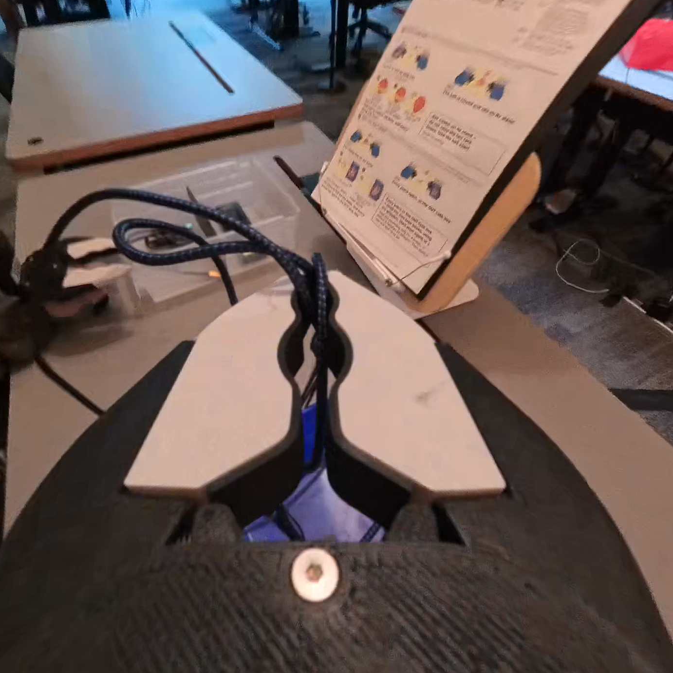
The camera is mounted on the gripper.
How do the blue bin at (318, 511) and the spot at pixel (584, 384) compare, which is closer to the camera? The blue bin at (318, 511)
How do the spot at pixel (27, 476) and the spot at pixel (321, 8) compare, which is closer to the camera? The spot at pixel (27, 476)
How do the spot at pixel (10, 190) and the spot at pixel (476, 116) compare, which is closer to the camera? The spot at pixel (476, 116)
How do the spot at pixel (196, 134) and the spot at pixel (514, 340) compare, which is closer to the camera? The spot at pixel (514, 340)
